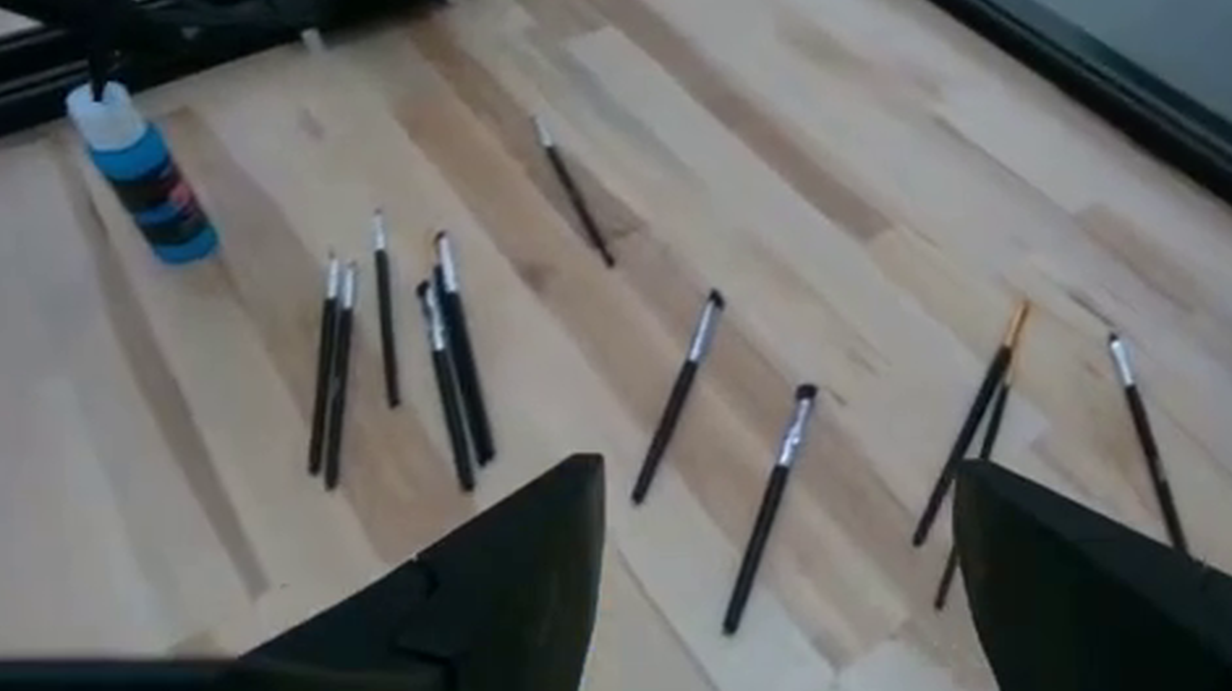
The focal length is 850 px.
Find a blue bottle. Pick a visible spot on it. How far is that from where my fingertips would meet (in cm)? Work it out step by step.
Where the fingertips would meet: at (785, 492), depth ≈ 10.9 cm
Blue bottle: at (121, 137), depth ≈ 41.1 cm
Ahead = object depth − fingertip depth = 41.1 − 10.9 = 30.2 cm
Right of the fingertips ≈ -29.4 cm
Down from the fingertips ≈ -12.1 cm
Total distance = √(ahead² + right² + down²) = √(30.2² + (-29.4)² + (-12.1)²) = 43.8 cm
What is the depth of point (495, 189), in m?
0.52
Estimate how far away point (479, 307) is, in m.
0.47
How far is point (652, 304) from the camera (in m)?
0.47
